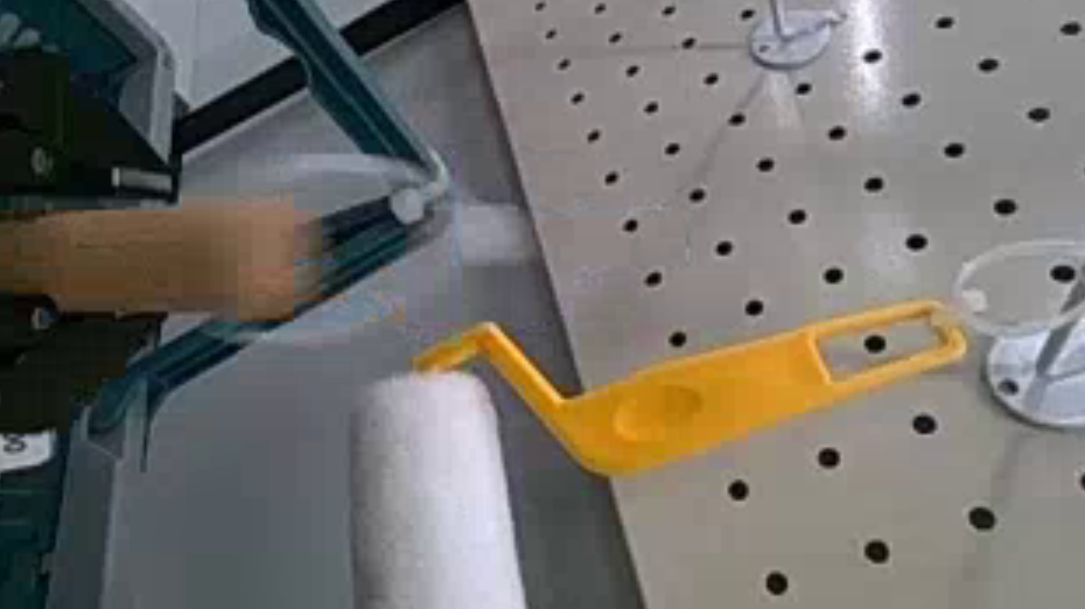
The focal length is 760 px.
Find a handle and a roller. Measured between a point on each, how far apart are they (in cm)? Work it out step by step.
Handle: at (824, 334), depth ≈ 17.9 cm
Roller: at (435, 579), depth ≈ 17.9 cm
Gap in the image plane ≈ 10.9 cm
Depth gap = 17.9 - 17.9 = 0.0 cm
Straight-line distance = √(gap in the image plane² + depth gap²) = √(10.9² + 0.0²) = 10.9 cm
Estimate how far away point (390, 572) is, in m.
0.182
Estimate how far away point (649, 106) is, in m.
0.349
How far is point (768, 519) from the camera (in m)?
0.229
